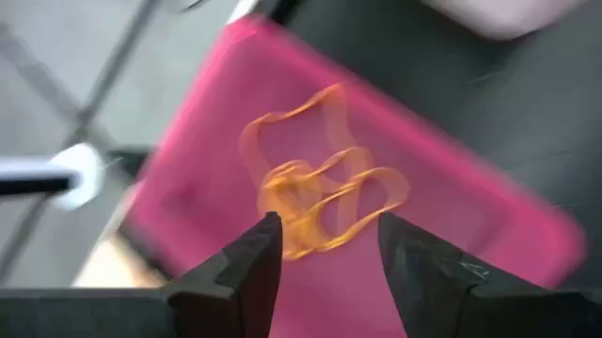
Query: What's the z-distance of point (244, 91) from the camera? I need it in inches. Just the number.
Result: 10.5
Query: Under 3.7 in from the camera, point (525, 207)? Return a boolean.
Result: False
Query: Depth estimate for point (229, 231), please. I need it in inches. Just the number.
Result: 11.5
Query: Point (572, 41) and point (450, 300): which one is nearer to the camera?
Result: point (450, 300)
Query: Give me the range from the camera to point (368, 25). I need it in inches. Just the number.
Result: 9.8
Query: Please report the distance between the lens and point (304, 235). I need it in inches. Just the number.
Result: 10.5
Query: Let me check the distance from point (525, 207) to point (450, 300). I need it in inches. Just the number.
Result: 6.2
